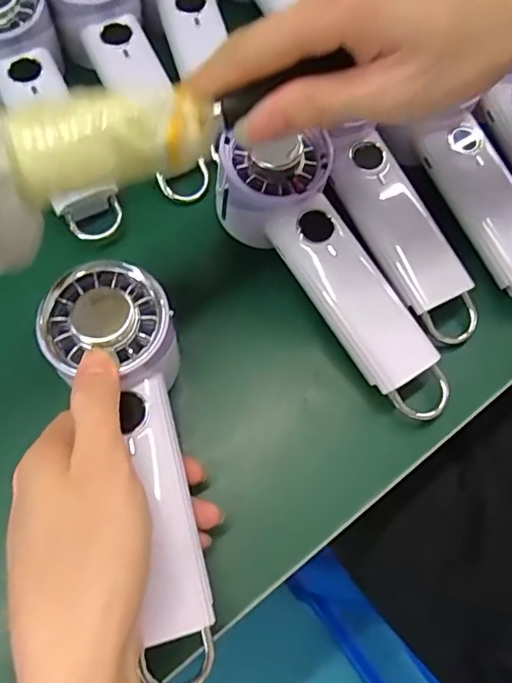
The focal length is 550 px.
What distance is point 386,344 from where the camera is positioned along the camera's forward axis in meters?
0.297

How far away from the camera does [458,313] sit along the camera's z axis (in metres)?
0.324

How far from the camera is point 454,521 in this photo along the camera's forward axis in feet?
1.293

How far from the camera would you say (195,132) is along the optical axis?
0.716 ft

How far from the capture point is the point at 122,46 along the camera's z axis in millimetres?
360

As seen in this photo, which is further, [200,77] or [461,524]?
[461,524]

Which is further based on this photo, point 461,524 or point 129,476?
point 461,524

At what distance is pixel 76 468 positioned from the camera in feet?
0.684

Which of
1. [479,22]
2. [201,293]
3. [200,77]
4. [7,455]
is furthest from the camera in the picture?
[7,455]

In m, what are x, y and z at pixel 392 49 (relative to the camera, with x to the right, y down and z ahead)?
(0.051, -0.109, 0.203)

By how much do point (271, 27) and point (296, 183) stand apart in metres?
0.105

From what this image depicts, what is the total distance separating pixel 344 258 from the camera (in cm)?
30.9

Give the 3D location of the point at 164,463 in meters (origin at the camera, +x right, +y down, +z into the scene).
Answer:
(-0.044, 0.058, 0.260)

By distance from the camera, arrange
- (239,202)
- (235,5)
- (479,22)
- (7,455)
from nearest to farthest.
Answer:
(479,22) → (239,202) → (235,5) → (7,455)

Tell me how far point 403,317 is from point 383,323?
1.4 centimetres

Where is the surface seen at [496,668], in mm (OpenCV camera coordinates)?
(156, 212, 355)

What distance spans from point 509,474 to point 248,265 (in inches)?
9.49

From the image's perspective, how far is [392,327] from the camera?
0.986 feet

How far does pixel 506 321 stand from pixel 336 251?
119 millimetres

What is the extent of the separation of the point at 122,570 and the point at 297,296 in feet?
0.614

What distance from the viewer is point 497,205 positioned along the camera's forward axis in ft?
1.089

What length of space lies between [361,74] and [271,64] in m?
0.035

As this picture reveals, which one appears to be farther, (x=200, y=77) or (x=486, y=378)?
(x=486, y=378)
